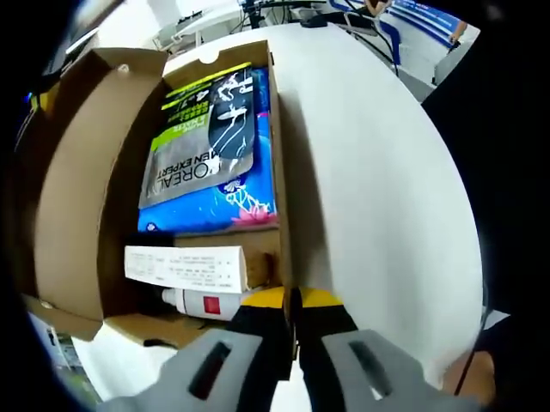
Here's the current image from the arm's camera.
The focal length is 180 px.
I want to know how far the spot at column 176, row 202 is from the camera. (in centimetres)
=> Approx. 11.9 centimetres
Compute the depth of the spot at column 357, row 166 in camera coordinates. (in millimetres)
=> Approx. 179 millimetres
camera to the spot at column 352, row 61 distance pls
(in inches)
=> Approx. 10.1 inches
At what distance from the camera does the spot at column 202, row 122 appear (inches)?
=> Approx. 5.4 inches
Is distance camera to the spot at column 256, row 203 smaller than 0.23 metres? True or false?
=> True
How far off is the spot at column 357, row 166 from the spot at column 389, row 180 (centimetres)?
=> Approx. 3.9 centimetres
